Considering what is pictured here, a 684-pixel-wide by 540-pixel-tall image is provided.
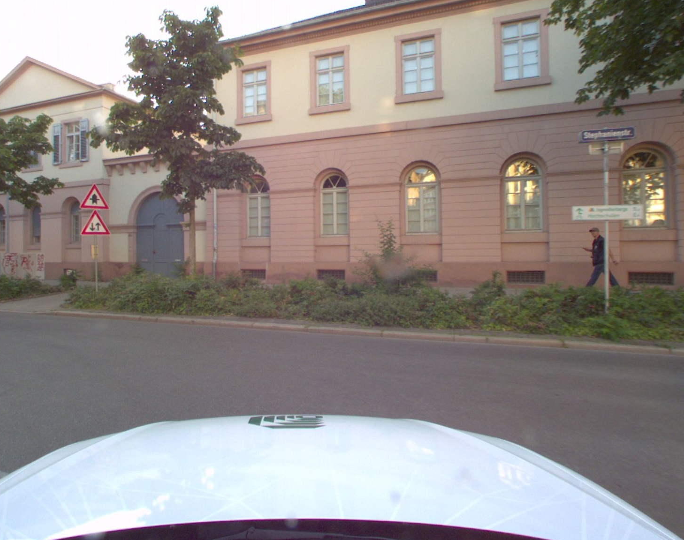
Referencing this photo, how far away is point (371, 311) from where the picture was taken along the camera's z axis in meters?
9.54

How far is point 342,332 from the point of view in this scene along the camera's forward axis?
360 inches

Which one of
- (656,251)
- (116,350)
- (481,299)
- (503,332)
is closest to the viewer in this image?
(116,350)

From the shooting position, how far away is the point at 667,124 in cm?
1367

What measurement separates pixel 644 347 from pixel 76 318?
11946 millimetres

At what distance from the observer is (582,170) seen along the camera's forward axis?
1448 cm

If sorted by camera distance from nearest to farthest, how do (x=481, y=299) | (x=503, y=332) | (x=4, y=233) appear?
(x=503, y=332) → (x=481, y=299) → (x=4, y=233)

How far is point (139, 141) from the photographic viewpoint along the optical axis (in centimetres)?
1026

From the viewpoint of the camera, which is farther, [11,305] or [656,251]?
[656,251]

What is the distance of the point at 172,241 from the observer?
1895 cm

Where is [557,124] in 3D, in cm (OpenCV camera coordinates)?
(628, -429, 1435)

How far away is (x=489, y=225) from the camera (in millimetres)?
15000

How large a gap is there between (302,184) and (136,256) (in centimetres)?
870

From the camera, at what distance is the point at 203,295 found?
36.1 ft

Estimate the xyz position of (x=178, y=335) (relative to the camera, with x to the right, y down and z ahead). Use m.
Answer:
(-3.11, 1.23, 8.28)

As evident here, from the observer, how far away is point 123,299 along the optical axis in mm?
11467

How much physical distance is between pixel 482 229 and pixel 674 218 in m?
4.89

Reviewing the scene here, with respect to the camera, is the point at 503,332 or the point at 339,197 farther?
the point at 339,197

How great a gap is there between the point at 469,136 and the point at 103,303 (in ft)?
40.0

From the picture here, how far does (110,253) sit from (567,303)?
17922mm

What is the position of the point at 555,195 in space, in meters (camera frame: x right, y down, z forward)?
(6.22, -2.23, 14.48)

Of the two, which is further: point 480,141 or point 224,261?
point 224,261

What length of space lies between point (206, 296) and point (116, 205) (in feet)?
38.1
